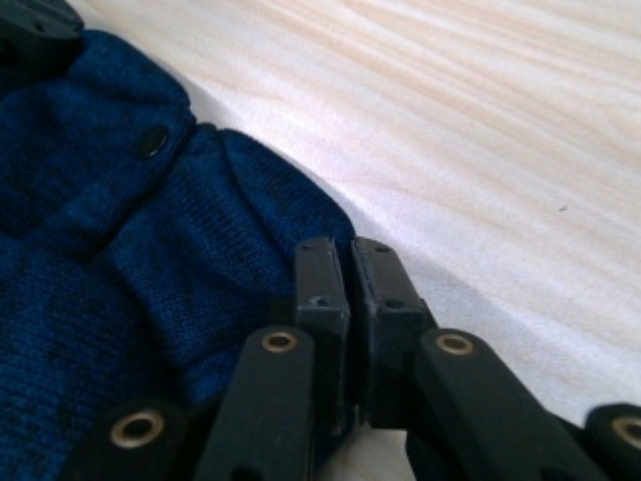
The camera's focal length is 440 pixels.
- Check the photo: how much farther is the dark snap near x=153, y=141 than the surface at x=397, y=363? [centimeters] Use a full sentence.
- In this image, the dark snap near x=153, y=141 is behind the surface at x=397, y=363 by roughly 5.4 cm.
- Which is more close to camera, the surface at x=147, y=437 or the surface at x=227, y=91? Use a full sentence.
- For the surface at x=147, y=437 versus the surface at x=227, y=91, closer to the camera is the surface at x=147, y=437.
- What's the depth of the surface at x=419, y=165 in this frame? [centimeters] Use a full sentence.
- From the lens, the surface at x=419, y=165 is about 13.4 cm away.
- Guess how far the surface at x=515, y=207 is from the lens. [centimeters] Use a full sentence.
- The depth of the surface at x=515, y=207 is 12.5 cm.
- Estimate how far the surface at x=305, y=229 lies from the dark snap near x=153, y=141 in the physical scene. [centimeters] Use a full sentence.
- The actual distance between the dark snap near x=153, y=141 and the surface at x=305, y=229 is close to 5.9 cm.
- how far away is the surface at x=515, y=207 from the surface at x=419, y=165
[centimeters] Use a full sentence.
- In the real scene, the surface at x=419, y=165 and the surface at x=515, y=207 are separated by 3.0 cm, point to point.
